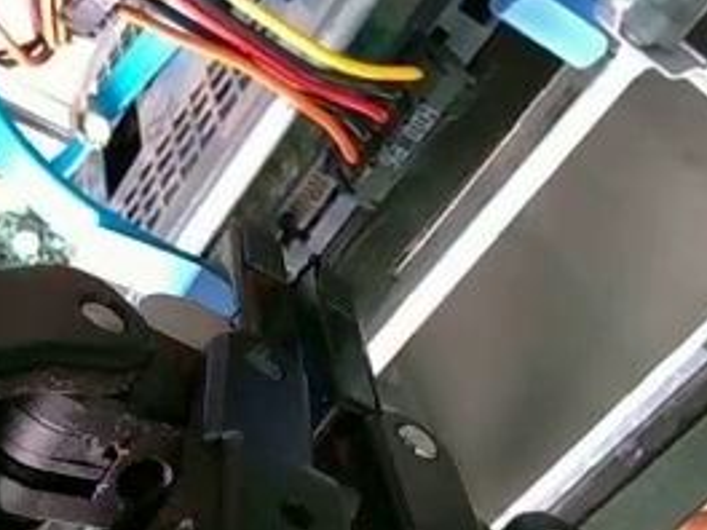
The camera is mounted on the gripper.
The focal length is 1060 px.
What's the depth of the surface at column 87, row 17 in this frame?
=> 0.139 meters.
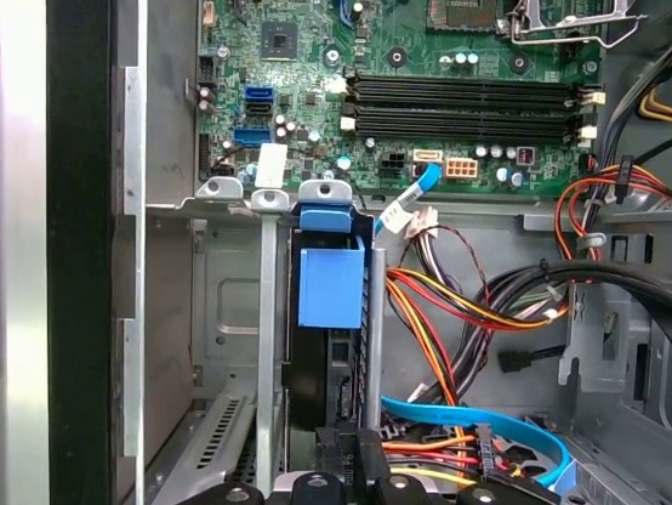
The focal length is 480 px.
What's the depth of the surface at column 302, row 256 in this frame?
=> 0.156 meters.
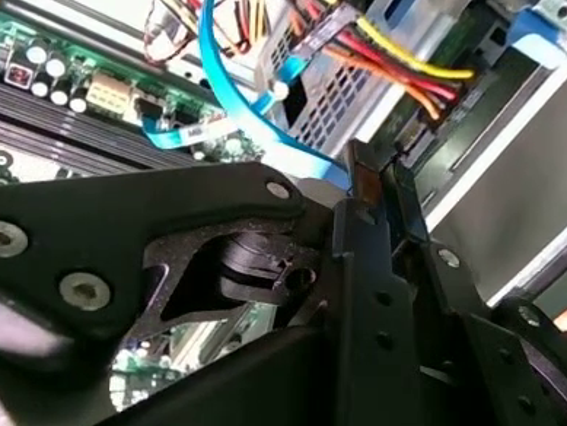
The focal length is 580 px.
What's the depth of the surface at column 247, row 206 in this frame?
=> 0.104 meters.
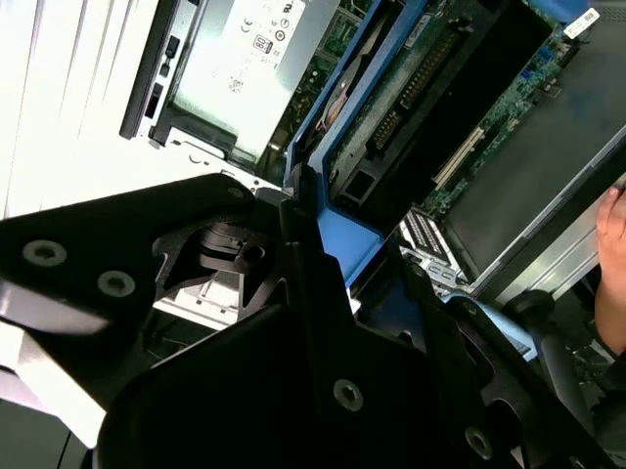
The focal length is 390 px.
What's the depth of the surface at column 119, row 361 in this frame?
=> 0.067 meters.
